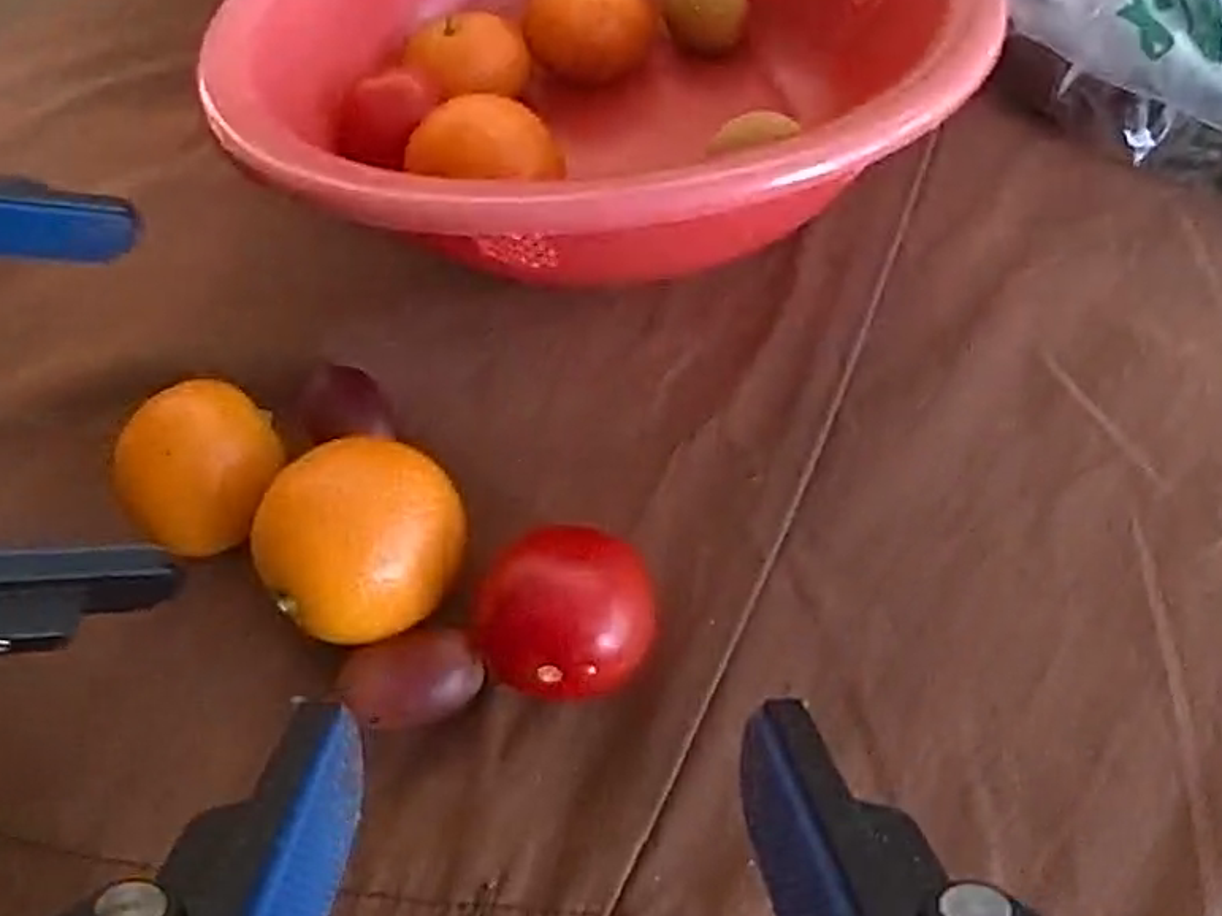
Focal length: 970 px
Question: Which edge should a side-to-side scan start from, right or left, if the large orange @ (363, 525) is meant to come after the red tomato @ (565, 610)?
Answer: right

Question: To approach the large orange @ (363, 525) from the side facing the red tomato @ (565, 610), do I come in from the left or right, in the camera view?
Answer: right

Question: Cutting the print down the middle and keeping only the left piece, would you still have most of the red bowl @ (874, 32)?
Answer: no

